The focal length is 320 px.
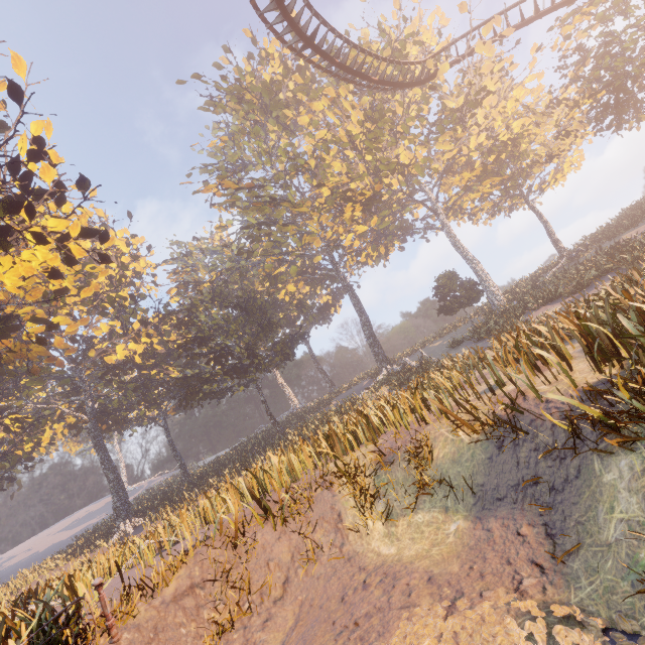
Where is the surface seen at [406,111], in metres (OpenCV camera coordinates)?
(8.61, -21.60, 33.00)

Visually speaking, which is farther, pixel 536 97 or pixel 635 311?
pixel 536 97

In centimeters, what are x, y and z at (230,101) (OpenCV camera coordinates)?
(-1031, -2474, 3606)

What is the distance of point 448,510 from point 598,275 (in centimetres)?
2156

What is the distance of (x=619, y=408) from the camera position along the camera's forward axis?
4344 millimetres

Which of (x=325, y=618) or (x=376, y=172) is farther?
(x=376, y=172)

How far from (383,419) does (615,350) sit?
6.95 meters

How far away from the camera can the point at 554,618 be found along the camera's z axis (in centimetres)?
354

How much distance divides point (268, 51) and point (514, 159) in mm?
30015

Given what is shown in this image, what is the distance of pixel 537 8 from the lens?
2231 centimetres

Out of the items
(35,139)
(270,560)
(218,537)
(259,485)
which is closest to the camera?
(270,560)

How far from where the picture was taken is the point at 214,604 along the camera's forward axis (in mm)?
6258

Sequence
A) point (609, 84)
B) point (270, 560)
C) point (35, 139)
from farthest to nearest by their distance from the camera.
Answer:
point (609, 84) > point (35, 139) > point (270, 560)

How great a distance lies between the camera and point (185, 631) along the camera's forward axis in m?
5.75

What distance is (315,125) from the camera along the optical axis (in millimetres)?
35625

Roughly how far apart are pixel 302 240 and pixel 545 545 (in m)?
32.8

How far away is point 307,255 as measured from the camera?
35.9 meters

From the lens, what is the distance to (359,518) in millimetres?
7211

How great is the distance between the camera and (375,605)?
4926mm

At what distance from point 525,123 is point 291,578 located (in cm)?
3860

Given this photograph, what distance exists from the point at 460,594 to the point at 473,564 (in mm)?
594

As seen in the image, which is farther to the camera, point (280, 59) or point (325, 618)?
point (280, 59)

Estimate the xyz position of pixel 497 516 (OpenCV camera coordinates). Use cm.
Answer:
(286, 318, 528)
